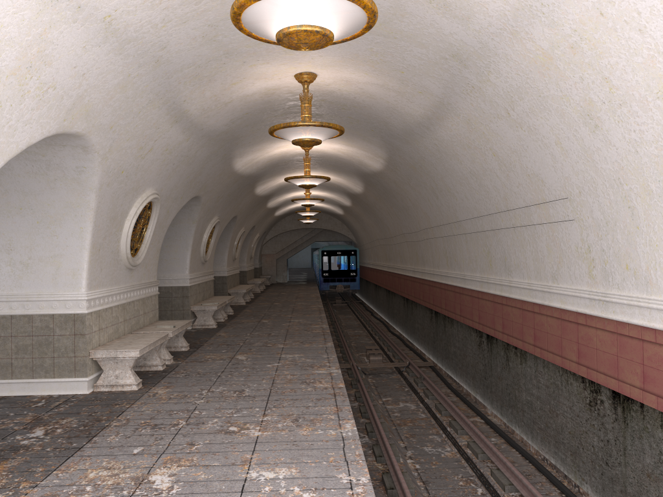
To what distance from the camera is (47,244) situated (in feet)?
22.7

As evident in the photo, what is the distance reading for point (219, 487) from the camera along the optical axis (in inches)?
160

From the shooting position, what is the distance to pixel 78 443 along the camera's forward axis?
5.08m

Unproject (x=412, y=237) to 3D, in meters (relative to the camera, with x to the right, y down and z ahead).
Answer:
(2.13, -0.30, 15.14)

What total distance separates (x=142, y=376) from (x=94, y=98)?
4.10 metres

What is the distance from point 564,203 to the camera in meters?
6.06

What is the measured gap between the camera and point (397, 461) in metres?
7.27

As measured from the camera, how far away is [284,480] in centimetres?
417

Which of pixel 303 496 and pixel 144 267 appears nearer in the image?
pixel 303 496

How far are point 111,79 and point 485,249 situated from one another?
6110 millimetres

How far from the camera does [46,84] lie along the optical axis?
455 cm

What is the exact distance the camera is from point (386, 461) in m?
7.04

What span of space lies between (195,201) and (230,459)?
8.15m

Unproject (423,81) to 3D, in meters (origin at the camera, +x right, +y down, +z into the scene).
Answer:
(1.10, -1.99, 6.84)

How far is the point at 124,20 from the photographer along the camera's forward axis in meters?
4.64

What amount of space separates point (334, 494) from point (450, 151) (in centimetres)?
578

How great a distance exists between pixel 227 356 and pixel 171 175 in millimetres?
3046

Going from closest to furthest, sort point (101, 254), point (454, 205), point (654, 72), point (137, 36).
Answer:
point (654, 72) → point (137, 36) → point (101, 254) → point (454, 205)

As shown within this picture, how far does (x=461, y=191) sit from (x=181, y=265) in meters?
6.76

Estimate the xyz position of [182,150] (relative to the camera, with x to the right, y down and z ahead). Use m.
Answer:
(-2.23, -1.47, 8.59)

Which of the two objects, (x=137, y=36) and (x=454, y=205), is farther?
(x=454, y=205)

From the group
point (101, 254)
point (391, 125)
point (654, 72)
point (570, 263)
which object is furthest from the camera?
point (391, 125)

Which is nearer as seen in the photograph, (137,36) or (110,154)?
(137,36)
